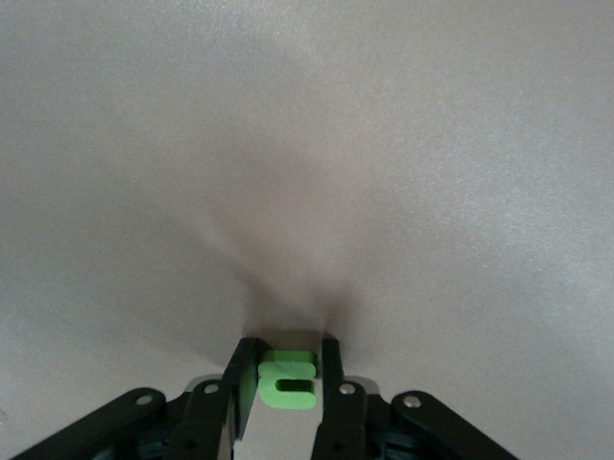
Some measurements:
Q1. I'm wondering how far the spot at pixel (x=554, y=104) is from the small bright green letter at (x=286, y=379). Answer in cm.
A1. about 14.6 cm

Q2. Depth-wise, which is further back, the spot at pixel (x=342, y=67) or the small bright green letter at (x=286, y=379)?
A2. the small bright green letter at (x=286, y=379)

Q3. what is distance of the spot at pixel (x=349, y=249) to the camera
Answer in cm.
A3. about 14.5 cm

Q4. Depth of the spot at pixel (x=505, y=85) from the viewer? Answer in cm.
A4. about 12.7 cm

Q5. i need the depth for the spot at pixel (x=460, y=378)
Answer in cm.
A5. about 15.8 cm

Q6. Measure how far the spot at pixel (x=342, y=67) and the spot at pixel (x=303, y=373) are from each other. Answer in cm.
A6. about 11.7 cm

Q7. The spot at pixel (x=463, y=311) is how far from the camera? Answer in cm.
A7. about 15.0 cm

Q8. Could you check if the spot at pixel (x=303, y=373) is closer to the camera than 6 cm? Answer yes or no.
A8. no

